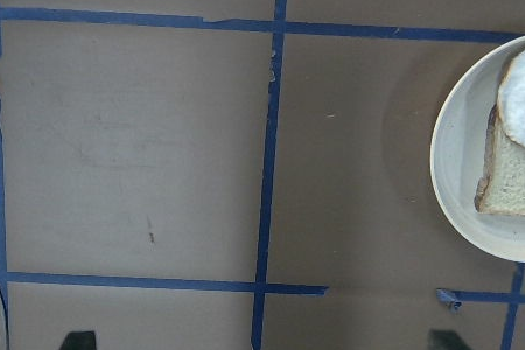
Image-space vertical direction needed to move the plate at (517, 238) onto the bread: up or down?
up

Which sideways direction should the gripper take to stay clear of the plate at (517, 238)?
left

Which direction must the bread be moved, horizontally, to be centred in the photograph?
left

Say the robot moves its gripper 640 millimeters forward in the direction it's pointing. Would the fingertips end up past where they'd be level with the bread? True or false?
True

